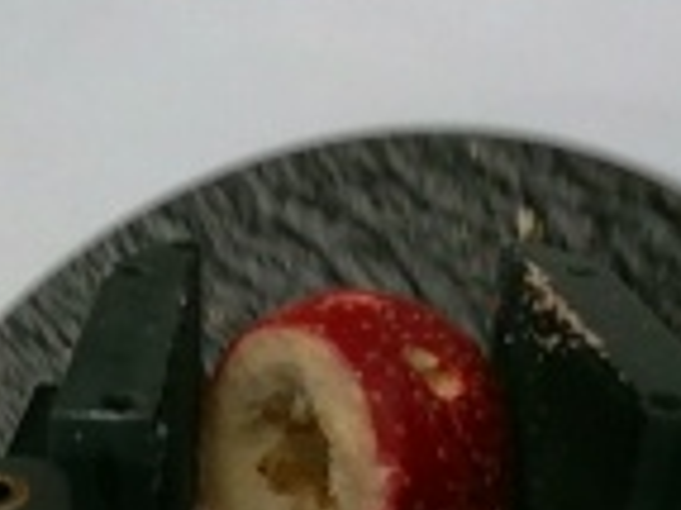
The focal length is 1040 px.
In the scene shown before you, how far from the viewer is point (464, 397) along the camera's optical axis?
0.10 metres

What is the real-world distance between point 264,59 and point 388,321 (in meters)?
0.24

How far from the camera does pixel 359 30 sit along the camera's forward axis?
315 millimetres

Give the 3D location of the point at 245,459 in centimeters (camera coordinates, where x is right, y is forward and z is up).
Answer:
(-0.9, 9.7, -1.9)

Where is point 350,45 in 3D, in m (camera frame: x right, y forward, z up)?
(0.002, 0.312, 0.063)

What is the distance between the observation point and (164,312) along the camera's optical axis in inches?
3.68

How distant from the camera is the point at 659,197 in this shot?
20.2 centimetres

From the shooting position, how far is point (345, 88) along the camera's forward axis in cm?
29.9

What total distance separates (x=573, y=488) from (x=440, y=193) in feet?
0.48

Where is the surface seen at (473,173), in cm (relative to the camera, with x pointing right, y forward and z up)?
(2.8, 22.8, 1.8)

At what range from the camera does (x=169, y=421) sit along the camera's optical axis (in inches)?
3.20

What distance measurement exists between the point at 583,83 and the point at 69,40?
20.3 centimetres

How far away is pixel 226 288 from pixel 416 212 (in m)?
0.05

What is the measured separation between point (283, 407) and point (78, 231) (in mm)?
223

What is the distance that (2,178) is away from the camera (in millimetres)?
339

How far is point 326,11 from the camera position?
1.075 ft

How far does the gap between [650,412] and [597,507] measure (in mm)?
11

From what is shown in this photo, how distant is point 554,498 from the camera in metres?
0.09
